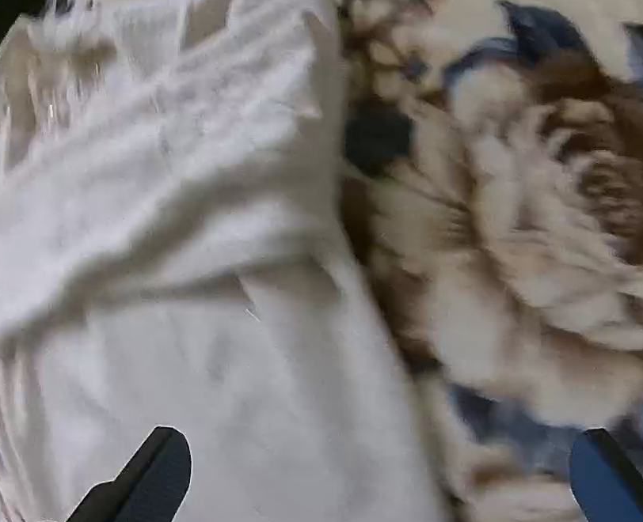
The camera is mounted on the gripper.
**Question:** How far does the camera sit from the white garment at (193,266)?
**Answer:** It's roughly 0.290 m from the lens.

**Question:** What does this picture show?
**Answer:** A rumpled white cloth with frayed parts lies beside a fabric printed with large flowers in cream, brown and blue, with two dark gripper tips at the bottom of the view.

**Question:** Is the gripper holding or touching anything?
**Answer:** The gripper's jaws are apart and nothing is held between them.

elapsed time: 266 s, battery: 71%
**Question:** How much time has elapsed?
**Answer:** The elapsed time is 266 s.

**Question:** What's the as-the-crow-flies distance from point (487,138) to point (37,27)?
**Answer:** They're about 0.441 m apart.

